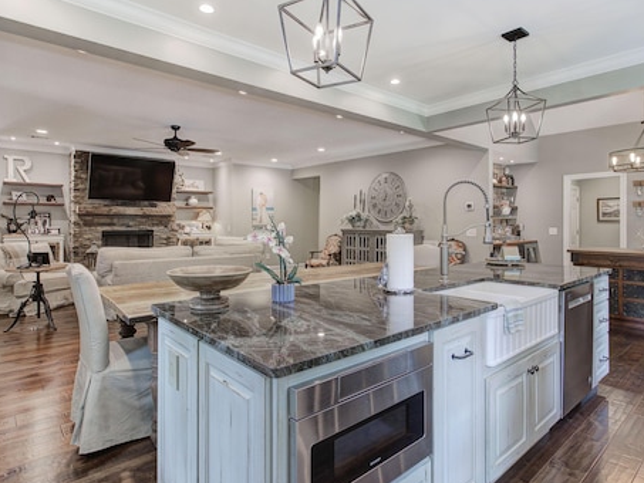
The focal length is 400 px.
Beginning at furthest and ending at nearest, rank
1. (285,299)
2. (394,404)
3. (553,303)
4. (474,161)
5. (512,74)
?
(474,161) > (512,74) > (553,303) > (285,299) > (394,404)

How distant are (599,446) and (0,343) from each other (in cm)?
529

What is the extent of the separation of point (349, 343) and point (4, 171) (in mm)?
8296

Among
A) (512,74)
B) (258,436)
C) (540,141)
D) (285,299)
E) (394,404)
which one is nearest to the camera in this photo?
(258,436)

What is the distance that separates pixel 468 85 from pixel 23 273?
240 inches

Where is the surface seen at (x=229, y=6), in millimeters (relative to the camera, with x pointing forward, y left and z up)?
(2689, 629, 1615)

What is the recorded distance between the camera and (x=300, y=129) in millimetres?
6186

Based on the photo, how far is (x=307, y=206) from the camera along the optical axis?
10445mm

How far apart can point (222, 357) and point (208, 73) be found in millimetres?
2536

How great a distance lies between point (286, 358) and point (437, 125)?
4.47m

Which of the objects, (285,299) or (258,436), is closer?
(258,436)

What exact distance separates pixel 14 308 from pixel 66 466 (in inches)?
167

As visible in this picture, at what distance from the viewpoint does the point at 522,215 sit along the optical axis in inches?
314

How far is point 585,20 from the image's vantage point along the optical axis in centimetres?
282

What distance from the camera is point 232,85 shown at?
3.34m

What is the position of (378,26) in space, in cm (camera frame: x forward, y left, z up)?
(293, -43, 163)

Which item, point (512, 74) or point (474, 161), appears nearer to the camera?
point (512, 74)

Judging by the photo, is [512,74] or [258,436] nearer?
[258,436]

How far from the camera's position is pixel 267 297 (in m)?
2.13

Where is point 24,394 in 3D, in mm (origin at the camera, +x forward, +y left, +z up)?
(3100, 2197, -1124)

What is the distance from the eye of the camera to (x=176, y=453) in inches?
65.6

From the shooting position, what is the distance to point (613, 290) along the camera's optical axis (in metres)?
4.83

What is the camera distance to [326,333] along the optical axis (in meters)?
1.43
